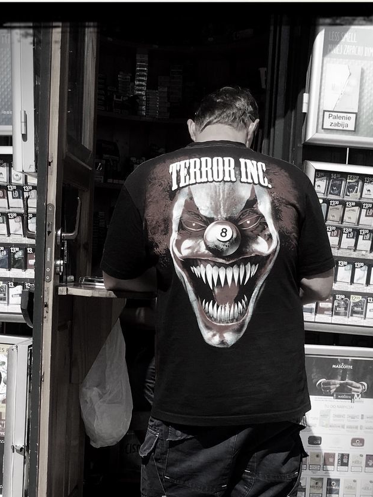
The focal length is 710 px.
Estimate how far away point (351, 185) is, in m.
3.223
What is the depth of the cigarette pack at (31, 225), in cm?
336.1
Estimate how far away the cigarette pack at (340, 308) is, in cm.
333.6
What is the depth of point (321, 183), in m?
3.209
